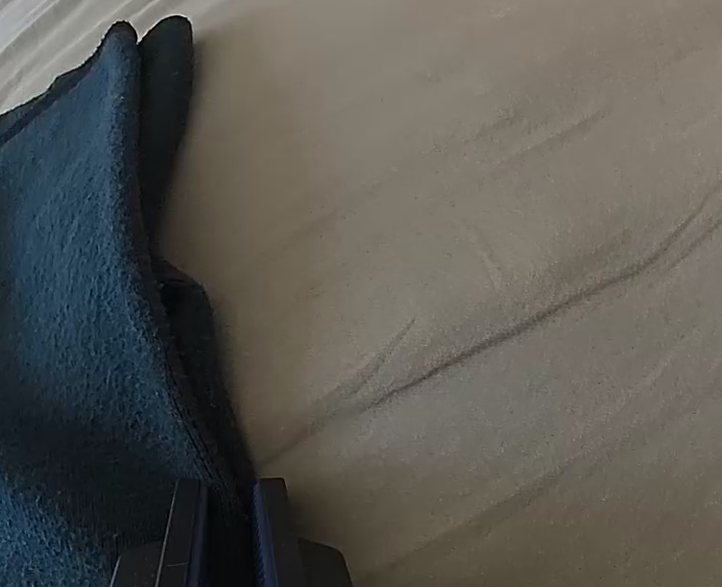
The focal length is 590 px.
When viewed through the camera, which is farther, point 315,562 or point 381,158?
point 381,158

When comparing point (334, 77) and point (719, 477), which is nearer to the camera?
point (719, 477)

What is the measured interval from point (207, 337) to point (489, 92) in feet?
0.360

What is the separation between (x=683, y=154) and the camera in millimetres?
139

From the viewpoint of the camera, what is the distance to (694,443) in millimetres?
105

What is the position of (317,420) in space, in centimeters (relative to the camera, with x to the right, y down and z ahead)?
(-1.0, 2.9, 13.6)

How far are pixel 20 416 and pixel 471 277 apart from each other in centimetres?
12.4

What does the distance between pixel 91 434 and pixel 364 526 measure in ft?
0.229

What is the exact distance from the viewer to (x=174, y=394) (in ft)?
0.427

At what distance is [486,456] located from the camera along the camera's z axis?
0.390ft

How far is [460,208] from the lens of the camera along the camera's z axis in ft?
0.502

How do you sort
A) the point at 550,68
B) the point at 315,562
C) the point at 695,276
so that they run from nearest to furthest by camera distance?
the point at 315,562 < the point at 695,276 < the point at 550,68

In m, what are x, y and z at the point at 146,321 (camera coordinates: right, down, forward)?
(-0.053, 0.007, 0.141)

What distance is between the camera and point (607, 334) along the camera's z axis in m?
0.123

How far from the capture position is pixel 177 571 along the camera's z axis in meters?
0.082

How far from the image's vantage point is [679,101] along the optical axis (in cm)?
14.8

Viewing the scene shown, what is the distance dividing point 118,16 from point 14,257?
0.697 feet

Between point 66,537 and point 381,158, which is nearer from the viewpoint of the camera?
point 66,537

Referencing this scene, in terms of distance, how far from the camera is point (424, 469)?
0.122m

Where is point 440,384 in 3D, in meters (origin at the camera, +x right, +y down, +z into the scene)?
(0.018, 0.020, 0.131)

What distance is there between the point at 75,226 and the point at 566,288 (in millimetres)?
143

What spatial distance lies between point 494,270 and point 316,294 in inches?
1.83

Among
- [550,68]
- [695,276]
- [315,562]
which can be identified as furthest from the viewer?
[550,68]
